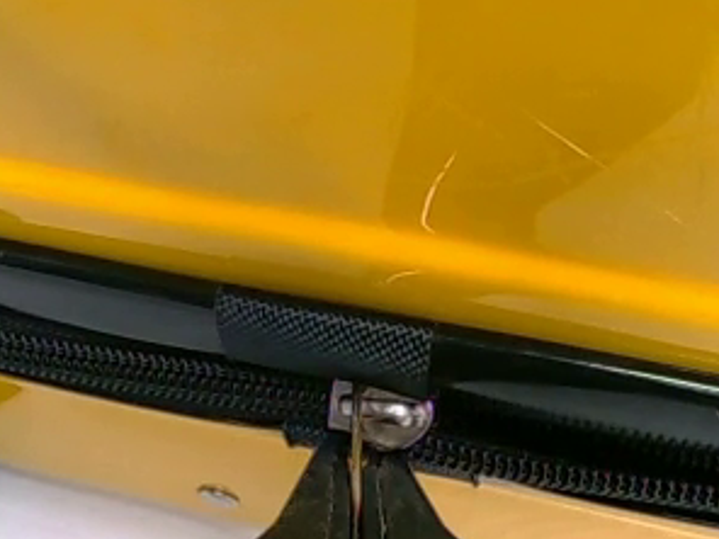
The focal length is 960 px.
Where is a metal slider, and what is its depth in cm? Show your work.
Pixel: (382, 416)
Edge pixels: (329, 409), (429, 431)
Span in the image = sqrt((429 - 329)**2 + (431 - 409)**2) = 102 px
True span ~ 1.5 cm
Depth = focal length * true span / span in the image = 960 * 1.5 / 102 = 14.1 cm
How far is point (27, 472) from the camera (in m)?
0.26
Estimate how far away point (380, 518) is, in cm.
11.4
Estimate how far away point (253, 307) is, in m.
0.14
